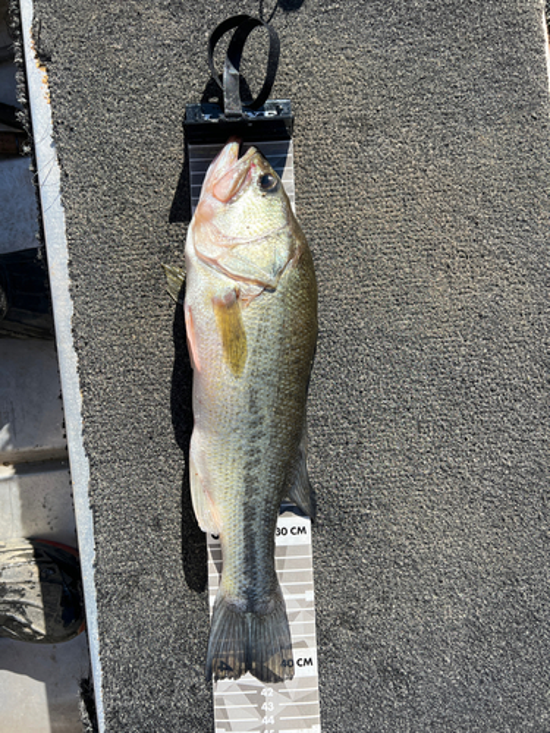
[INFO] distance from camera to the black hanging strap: 41.1 cm
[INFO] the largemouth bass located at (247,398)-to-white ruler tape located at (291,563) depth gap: 8.0 cm
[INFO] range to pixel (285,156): 45.5 cm
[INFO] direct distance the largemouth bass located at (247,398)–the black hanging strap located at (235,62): 25.9 cm
